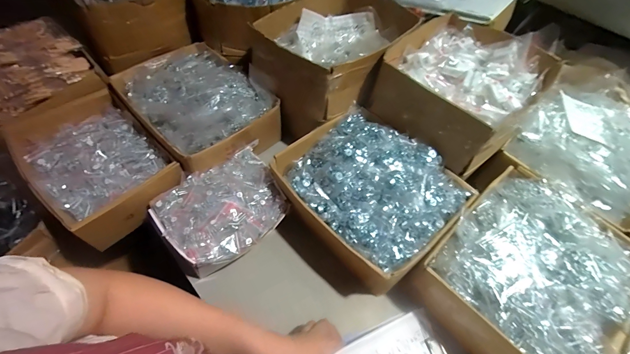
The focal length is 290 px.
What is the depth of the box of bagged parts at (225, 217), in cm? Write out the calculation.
Opposite edges: (162, 242), (275, 183)
Real span: about 24.8 cm
Span in pixels = sqrt((275 - 162)^2 + (242 - 183)^2) = 127 px
Depth = focal length * real span / span in pixels = 290 * 24.8 / 127 = 56.6 cm
